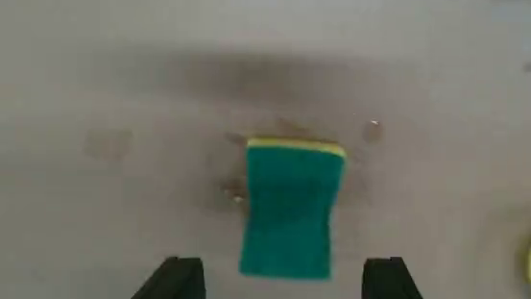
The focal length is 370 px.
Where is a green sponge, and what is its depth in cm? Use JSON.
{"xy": [293, 174], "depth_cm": 26.6}
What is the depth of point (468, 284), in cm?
34.0
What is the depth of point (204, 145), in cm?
28.1
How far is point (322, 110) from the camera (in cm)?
27.8
